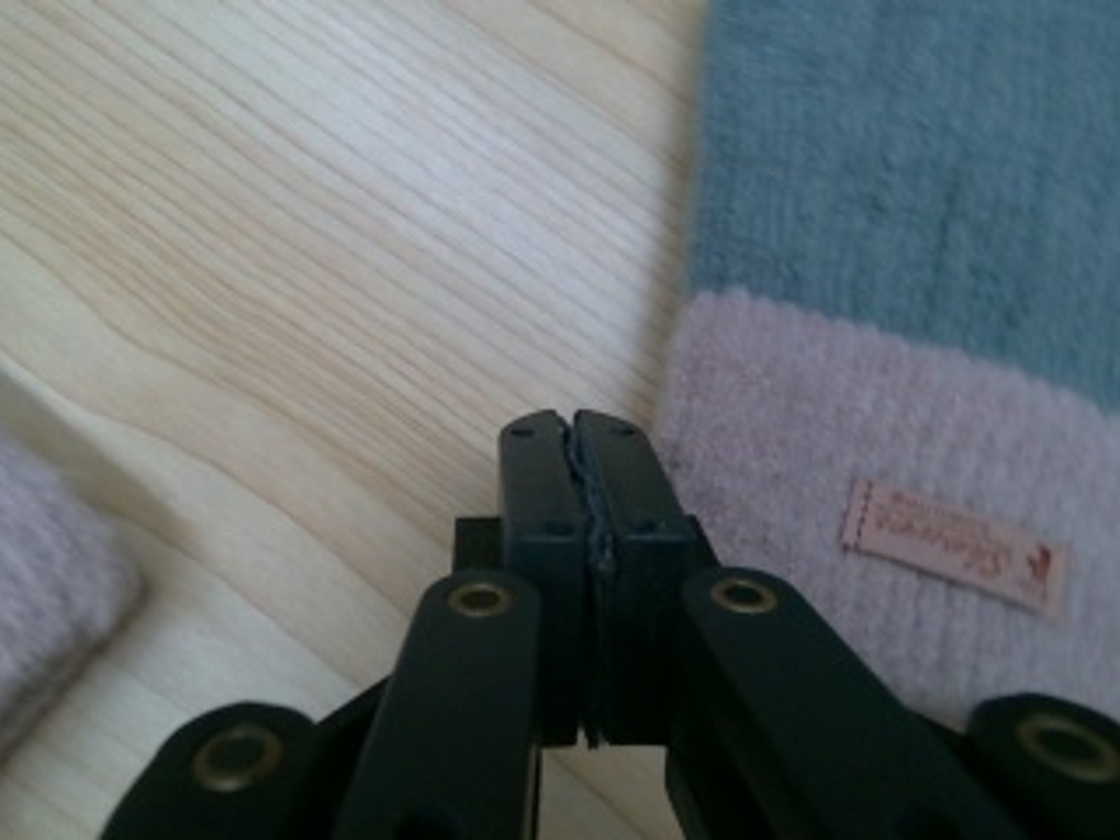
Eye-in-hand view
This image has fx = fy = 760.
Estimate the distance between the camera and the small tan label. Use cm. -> Roughly 10.1 cm from the viewpoint.
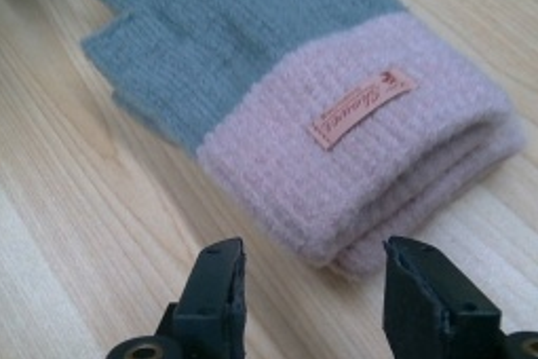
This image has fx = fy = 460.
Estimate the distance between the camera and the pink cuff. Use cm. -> Roughly 12.5 cm from the viewpoint.
